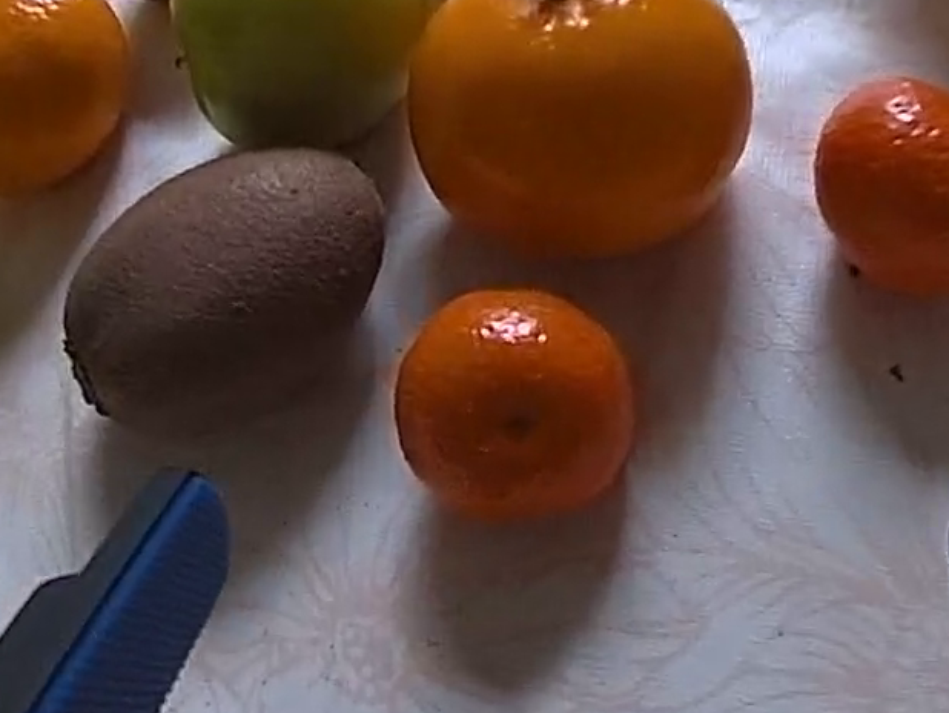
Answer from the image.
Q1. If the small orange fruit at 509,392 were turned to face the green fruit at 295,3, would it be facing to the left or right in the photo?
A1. left

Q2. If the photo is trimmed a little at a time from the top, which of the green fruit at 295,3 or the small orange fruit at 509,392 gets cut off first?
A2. the green fruit

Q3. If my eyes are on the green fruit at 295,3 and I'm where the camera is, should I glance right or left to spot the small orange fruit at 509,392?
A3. right

